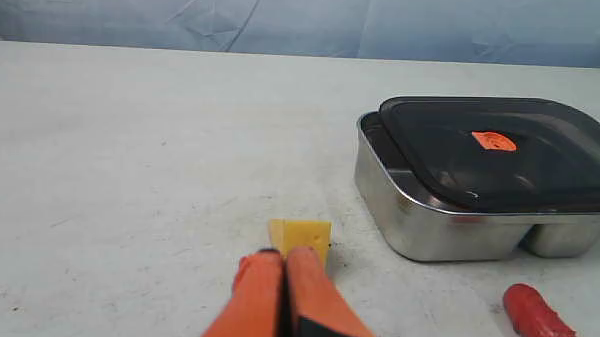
Question: Lateral shift needed to align the end effector with the lid at <492, 155>, in millimeters? No need to be exact.
Answer: right by 172 mm

Question: In the approach direction, what's the distance between the fingertips and the lid at <492, 155>, in millimeters? No need to be exact.
Answer: roughly 276 mm

